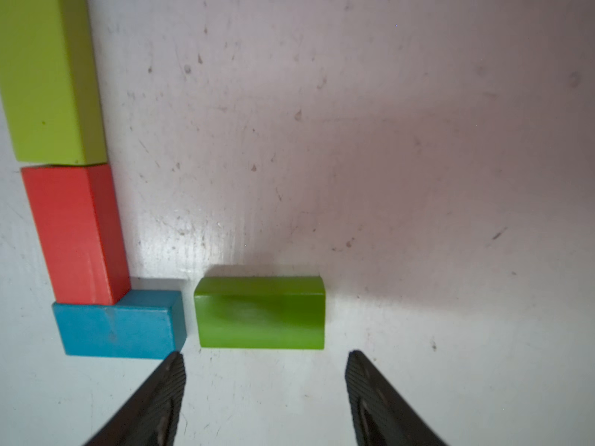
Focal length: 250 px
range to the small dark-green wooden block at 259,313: 11.3 cm
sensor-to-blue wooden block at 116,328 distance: 11.4 cm
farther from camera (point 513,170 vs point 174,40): point 513,170
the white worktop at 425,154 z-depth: 11.2 cm
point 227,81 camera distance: 9.8 cm
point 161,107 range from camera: 9.9 cm
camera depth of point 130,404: 6.4 cm
